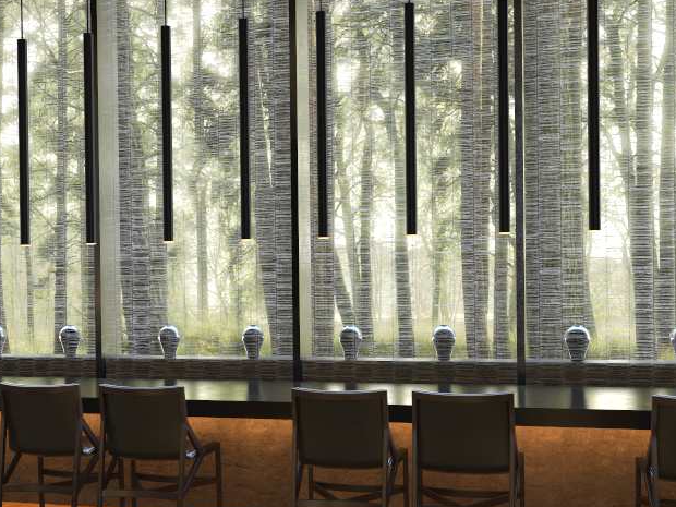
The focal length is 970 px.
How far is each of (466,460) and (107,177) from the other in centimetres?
383

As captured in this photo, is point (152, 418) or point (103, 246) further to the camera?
point (103, 246)

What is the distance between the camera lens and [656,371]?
6218 millimetres

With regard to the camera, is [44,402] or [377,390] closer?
[377,390]

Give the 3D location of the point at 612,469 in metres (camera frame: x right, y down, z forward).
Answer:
(1.41, 1.11, 5.04)

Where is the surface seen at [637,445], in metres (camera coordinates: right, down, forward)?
(1.52, 0.98, 5.02)

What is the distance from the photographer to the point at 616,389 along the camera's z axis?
5.58 metres

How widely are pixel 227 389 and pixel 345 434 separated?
129cm

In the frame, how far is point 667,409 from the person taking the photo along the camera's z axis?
14.0ft

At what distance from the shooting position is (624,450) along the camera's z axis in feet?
16.5

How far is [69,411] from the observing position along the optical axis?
487cm

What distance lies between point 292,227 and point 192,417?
170cm

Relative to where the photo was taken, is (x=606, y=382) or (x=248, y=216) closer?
(x=248, y=216)

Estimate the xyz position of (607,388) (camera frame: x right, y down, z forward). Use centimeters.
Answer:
(154, 78, 564)

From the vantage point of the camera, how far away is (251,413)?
16.7ft

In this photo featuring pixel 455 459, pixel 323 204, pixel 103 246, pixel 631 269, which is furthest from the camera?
pixel 103 246

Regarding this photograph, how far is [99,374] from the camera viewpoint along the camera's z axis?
6940 mm

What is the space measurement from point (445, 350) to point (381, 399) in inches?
82.1

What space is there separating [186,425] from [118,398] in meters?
0.38

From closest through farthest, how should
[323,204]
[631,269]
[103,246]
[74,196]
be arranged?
[323,204]
[631,269]
[103,246]
[74,196]

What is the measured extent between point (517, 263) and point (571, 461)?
1.63 m

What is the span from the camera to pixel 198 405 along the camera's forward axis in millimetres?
5158

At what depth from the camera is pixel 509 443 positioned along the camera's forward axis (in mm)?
4398
